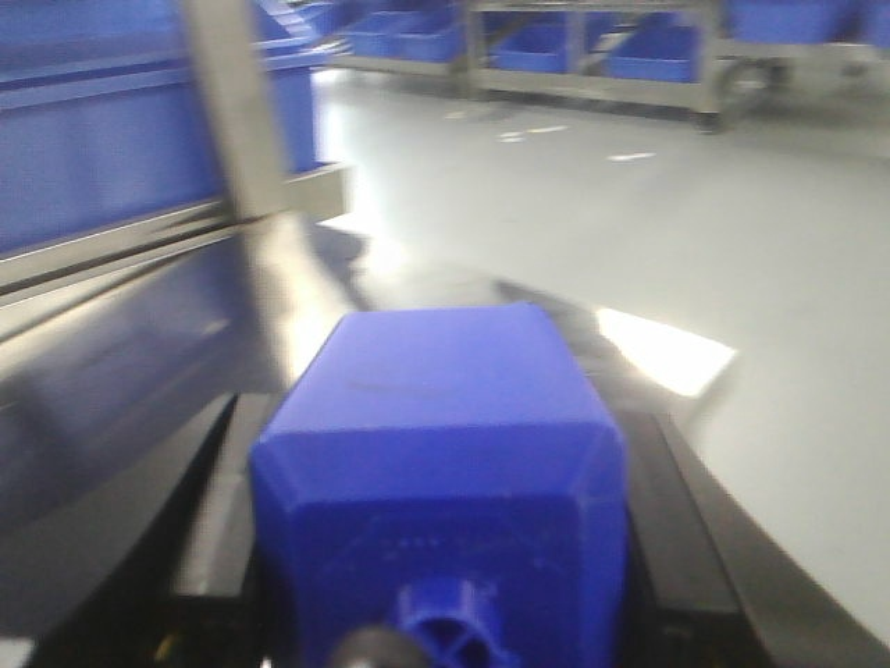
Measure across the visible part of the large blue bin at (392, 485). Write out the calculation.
Physical size ~ 4.3 cm
Endpoints: (253, 485), (623, 485)
Size in pixels = 623 - 253 = 370 px
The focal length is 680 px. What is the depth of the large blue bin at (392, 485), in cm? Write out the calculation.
Depth = focal length * physical size / size in pixels = 680 * 4.3 / 370 = 7.9 cm
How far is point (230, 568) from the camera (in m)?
0.079
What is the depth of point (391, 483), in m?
0.076
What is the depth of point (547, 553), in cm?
7.5
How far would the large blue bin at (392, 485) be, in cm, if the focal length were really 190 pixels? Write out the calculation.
Depth = focal length * physical size / size in pixels = 190 * 4.3 / 370 = 2.2 cm
